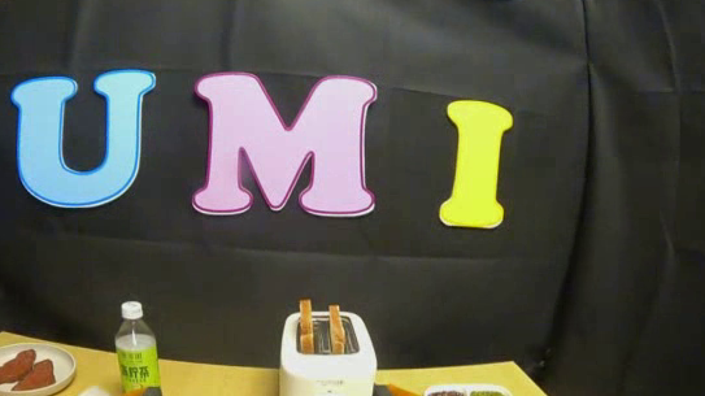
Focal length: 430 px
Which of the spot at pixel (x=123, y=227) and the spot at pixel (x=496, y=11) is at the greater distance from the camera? spot at pixel (x=496, y=11)
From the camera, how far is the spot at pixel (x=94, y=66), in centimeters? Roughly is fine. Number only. 68
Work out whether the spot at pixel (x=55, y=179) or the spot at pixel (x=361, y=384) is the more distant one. spot at pixel (x=55, y=179)
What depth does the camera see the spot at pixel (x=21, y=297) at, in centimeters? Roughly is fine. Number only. 68
